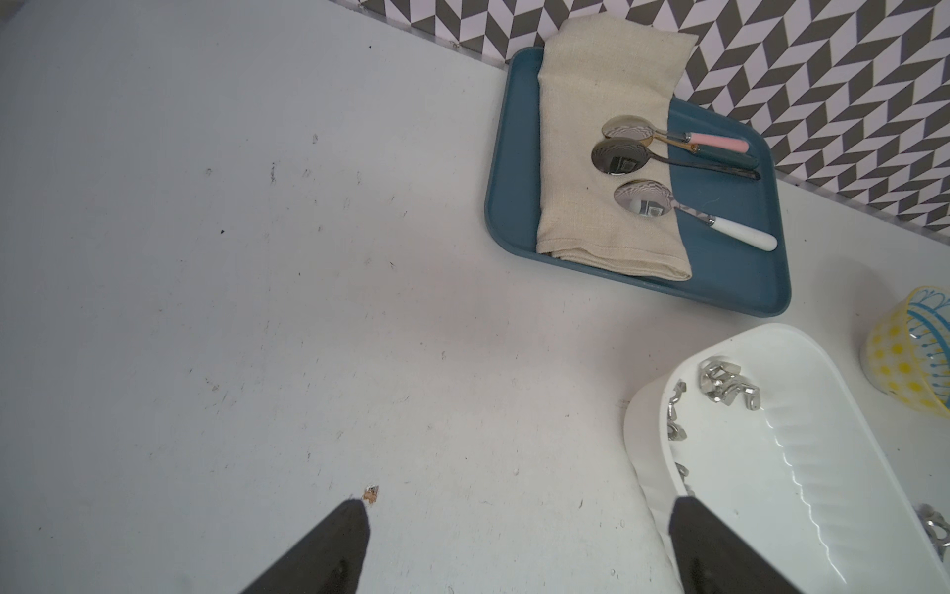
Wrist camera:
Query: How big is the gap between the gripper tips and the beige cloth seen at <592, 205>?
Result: 25.6 centimeters.
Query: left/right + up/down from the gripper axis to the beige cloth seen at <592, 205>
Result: Right 9.0 centimeters, then up 3.1 centimeters.
